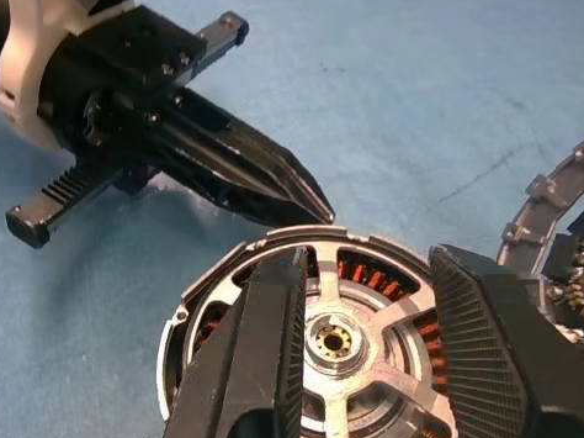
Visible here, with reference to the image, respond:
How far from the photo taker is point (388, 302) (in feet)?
0.48

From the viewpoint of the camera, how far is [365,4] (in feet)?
1.29

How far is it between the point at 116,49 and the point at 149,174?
0.05m

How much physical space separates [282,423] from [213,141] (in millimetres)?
118

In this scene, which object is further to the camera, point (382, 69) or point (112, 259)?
point (382, 69)

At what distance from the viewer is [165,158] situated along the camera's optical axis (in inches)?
6.68

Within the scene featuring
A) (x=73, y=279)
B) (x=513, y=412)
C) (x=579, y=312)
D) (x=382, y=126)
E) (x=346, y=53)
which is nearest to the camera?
(x=513, y=412)

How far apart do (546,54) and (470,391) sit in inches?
13.96

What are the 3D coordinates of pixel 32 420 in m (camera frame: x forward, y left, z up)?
(0.172, 0.089, -0.069)

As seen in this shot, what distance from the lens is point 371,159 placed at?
0.27 meters

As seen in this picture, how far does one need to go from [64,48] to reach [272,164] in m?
0.07

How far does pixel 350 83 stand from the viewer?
317 mm

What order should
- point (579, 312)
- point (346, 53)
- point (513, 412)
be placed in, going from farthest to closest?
1. point (346, 53)
2. point (579, 312)
3. point (513, 412)

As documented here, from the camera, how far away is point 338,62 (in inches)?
13.15

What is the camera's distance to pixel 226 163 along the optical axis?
166 mm

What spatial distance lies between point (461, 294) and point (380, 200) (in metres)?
0.16

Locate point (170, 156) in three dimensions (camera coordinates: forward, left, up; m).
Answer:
(0.167, 0.041, 0.022)

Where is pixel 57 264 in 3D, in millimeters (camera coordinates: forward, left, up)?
(212, 101, -19)

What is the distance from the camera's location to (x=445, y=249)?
96mm

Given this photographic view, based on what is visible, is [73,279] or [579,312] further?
[73,279]

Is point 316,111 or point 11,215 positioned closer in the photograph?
point 11,215

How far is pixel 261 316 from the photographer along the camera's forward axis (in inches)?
2.97

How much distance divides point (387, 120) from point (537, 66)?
141 millimetres
